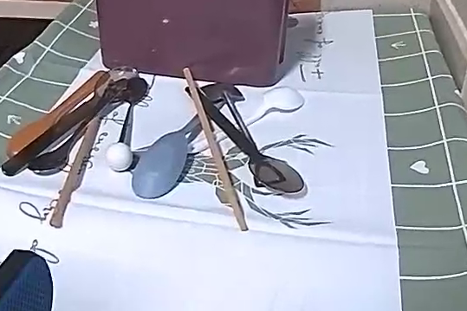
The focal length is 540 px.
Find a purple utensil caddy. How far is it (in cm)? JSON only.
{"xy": [171, 8], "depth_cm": 48.3}
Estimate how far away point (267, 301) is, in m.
0.297
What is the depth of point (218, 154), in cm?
40.6
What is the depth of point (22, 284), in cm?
9.0
